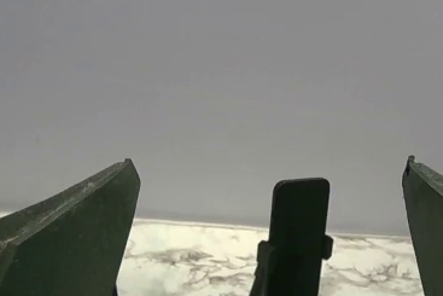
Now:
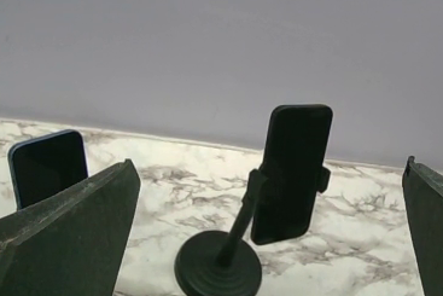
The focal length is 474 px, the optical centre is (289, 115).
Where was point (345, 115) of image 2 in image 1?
[353, 191]
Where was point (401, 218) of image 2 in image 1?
[415, 286]
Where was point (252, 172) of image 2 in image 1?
[261, 243]
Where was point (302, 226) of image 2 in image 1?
[312, 293]
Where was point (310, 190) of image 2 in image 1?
[316, 257]
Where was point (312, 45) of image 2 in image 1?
[312, 125]
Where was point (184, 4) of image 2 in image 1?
[193, 97]
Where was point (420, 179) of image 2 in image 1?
on the gripper
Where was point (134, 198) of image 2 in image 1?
on the gripper
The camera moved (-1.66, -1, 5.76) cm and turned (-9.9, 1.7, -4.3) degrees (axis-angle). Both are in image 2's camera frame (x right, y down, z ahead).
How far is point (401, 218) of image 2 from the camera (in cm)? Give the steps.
Same point in image 1: (415, 286)
Lens distortion: small
Corrected for the turn = (415, 286) rotated by (9.9, -1.7, 4.3) degrees = (385, 205)
Parallax in x = 385 − 401 = -16 px
Pixels from centre = 385 − 289 = 96 px
Depth = (focal length × move right − pixels from centre × move ahead) / parallax = (474 × (-1.66) − 96 × 5.76) / (-16) = (-786.84 − 552.96) / (-16) = -1339.8 / (-16) = 83.7 cm
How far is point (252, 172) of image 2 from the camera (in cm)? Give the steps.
Same point in image 1: (261, 243)
Lens distortion: small
Corrected for the turn = (261, 243) rotated by (9.9, -1.7, 4.3) degrees = (242, 156)
Parallax in y = 156 − 172 = -16 px
Pixels from centre = 156 − 115 = 41 px
Depth = (focal length × move down − pixels from centre × move ahead) / parallax = (474 × (-1) − 41 × 5.76) / (-16) = (-474 − 236.16) / (-16) = -710.16 / (-16) = 44.4 cm
